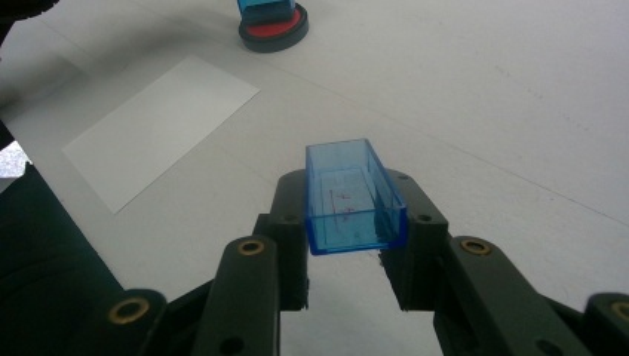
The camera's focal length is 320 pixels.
The spot at (x=160, y=281) — depth in cm? Round it. Reply in plain English.
Answer: It's about 19 centimetres away.
Depth estimate for the spot at (x=15, y=220), please. Give it in cm. Round it. Reply in plain English.
Answer: Somewhere near 24 centimetres.
Which sits closer to the camera, the spot at (x=131, y=114) or the spot at (x=24, y=272), in this frame? Reply in plain English.
Answer: Looks like the spot at (x=24, y=272).
